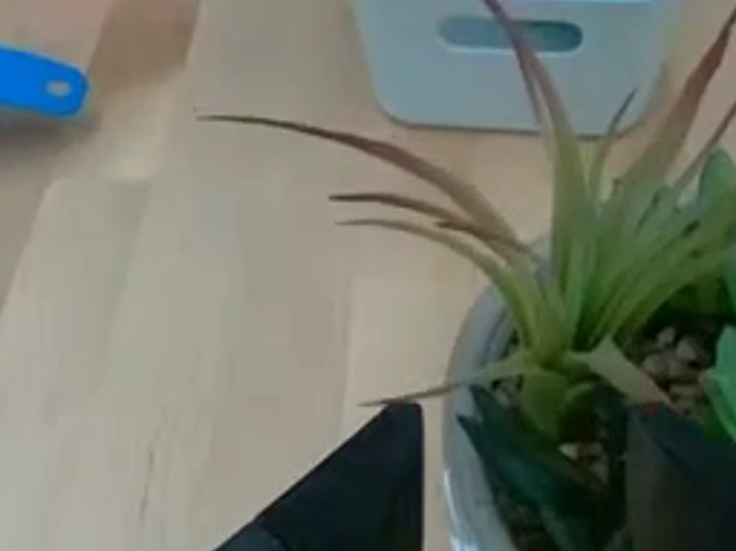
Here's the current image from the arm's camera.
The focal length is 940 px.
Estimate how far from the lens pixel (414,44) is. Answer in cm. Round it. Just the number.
37

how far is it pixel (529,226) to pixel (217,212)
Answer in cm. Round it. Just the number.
13

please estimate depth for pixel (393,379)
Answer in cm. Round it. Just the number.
35

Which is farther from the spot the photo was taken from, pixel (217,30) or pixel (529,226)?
pixel (217,30)

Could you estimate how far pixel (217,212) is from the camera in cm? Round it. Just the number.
41

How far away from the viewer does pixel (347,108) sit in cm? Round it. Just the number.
44

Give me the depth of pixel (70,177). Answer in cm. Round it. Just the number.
43

